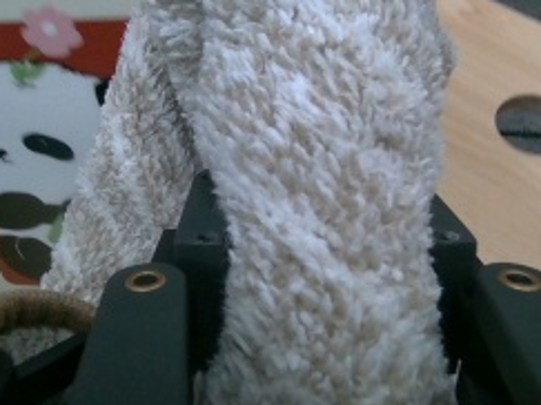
- estimated depth of the spot at (533, 283): 7.4 centimetres
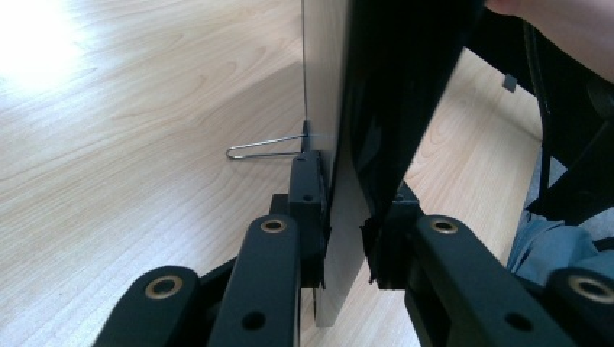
- estimated depth of the spot at (204, 57): 33.4 centimetres
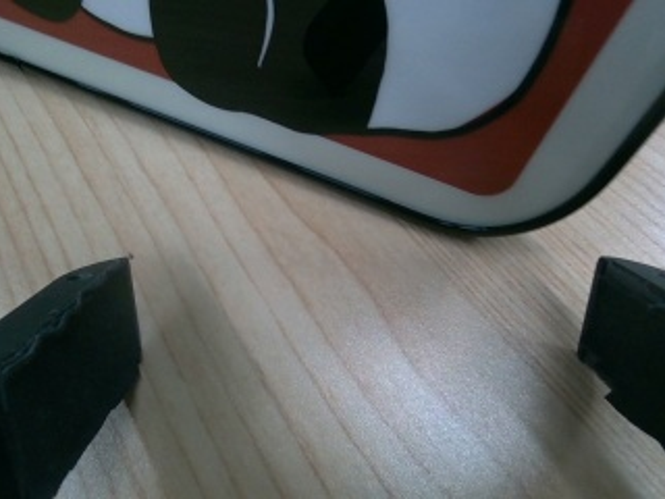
- estimated depth of the spot at (327, 450): 8.7 centimetres
